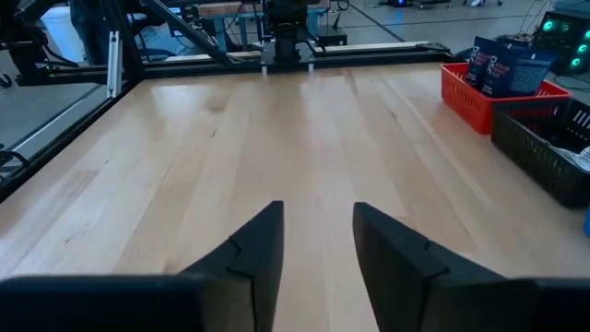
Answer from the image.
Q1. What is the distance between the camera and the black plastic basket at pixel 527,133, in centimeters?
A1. 32.7 centimeters.

